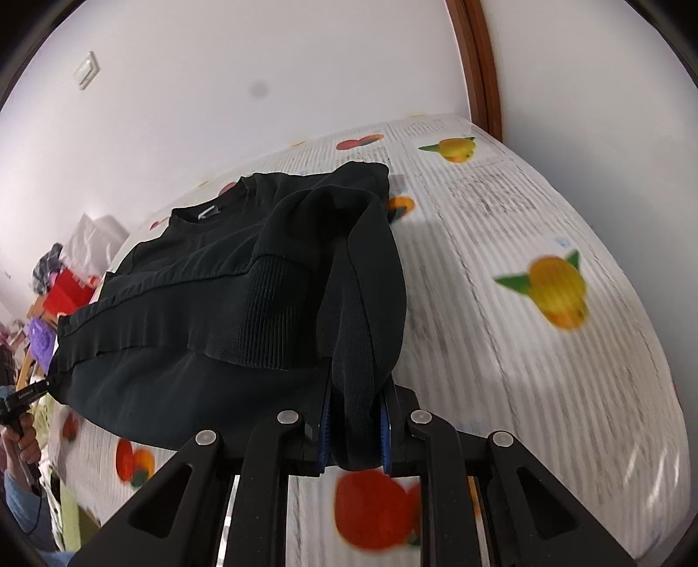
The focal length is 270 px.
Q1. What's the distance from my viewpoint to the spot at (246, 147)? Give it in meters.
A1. 0.479 meters

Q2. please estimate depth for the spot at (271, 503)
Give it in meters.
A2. 0.045 meters

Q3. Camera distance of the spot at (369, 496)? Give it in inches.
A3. 4.4 inches

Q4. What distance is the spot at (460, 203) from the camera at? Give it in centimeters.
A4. 22.8 centimeters

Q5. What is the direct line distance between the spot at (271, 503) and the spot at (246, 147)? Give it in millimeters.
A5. 607 millimeters

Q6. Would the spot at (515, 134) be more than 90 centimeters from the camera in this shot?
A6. No

